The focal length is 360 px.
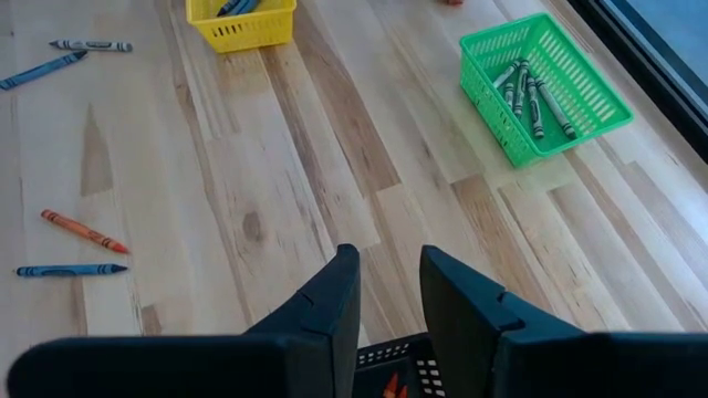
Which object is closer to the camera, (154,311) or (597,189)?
(154,311)

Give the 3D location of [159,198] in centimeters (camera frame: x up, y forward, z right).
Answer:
(0.1, 35.0, -19.7)

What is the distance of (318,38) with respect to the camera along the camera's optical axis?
1.432 feet

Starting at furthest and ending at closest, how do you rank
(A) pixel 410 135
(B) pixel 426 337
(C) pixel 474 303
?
(A) pixel 410 135 > (B) pixel 426 337 > (C) pixel 474 303

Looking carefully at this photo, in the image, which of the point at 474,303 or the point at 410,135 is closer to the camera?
the point at 474,303

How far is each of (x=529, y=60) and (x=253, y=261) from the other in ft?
1.25

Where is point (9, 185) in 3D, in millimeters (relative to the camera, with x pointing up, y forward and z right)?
(13, 349, -345)

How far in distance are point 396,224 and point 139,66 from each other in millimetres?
345

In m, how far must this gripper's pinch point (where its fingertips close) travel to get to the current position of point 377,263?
0.23

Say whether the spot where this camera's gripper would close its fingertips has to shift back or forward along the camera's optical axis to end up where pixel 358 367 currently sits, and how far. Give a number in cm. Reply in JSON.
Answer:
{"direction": "forward", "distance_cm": 17.1}

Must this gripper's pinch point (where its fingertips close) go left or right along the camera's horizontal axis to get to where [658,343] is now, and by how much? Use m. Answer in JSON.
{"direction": "right", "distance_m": 0.018}

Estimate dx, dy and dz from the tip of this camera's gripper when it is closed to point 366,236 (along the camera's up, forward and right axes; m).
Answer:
(-0.017, 0.235, -0.005)

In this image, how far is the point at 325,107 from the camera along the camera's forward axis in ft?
1.31

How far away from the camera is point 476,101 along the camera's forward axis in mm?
394

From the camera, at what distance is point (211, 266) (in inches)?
12.88

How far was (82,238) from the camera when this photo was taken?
332 mm

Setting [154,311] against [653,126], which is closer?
[154,311]

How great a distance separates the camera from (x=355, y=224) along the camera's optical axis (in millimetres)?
348

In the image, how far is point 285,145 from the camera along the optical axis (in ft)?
1.24

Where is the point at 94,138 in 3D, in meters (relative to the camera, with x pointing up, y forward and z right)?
(0.063, 0.372, -0.279)

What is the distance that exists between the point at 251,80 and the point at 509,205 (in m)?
0.31

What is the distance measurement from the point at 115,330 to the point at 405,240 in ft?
0.87

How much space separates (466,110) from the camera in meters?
0.40

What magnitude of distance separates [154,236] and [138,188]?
55 millimetres

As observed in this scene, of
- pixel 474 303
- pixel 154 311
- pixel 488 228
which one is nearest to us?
pixel 474 303

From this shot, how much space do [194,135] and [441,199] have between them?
0.876ft

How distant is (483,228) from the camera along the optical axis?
0.35 m
